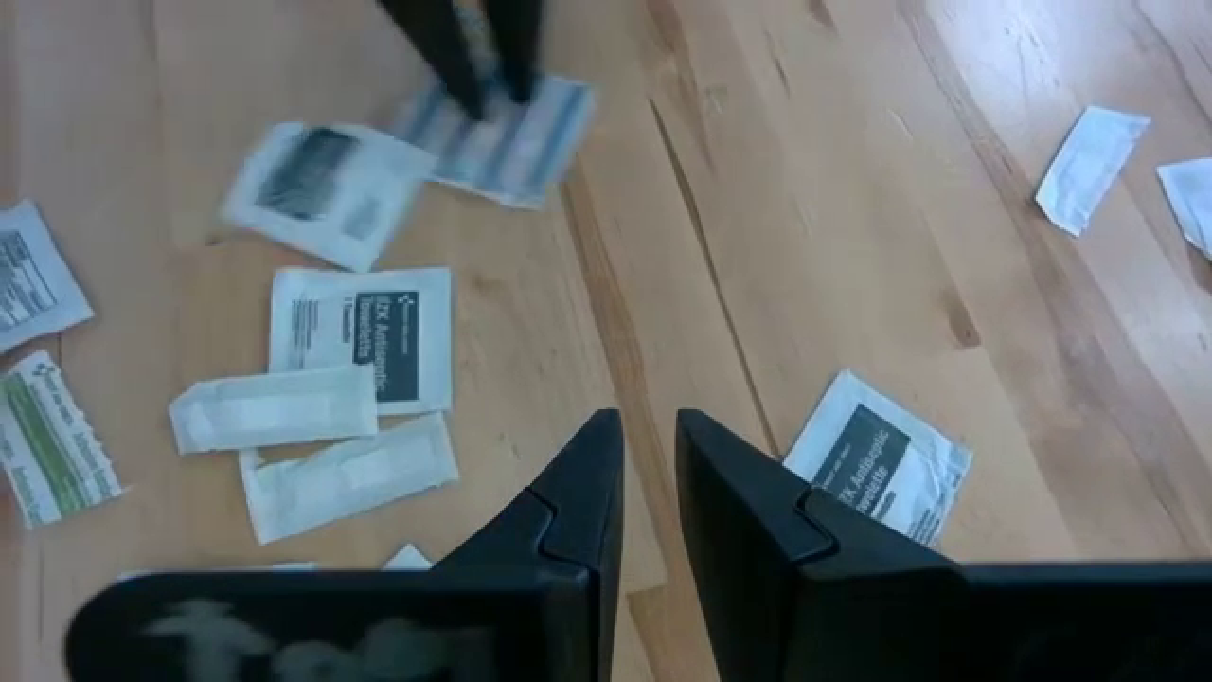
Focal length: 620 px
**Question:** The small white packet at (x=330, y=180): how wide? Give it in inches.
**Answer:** ~2 inches

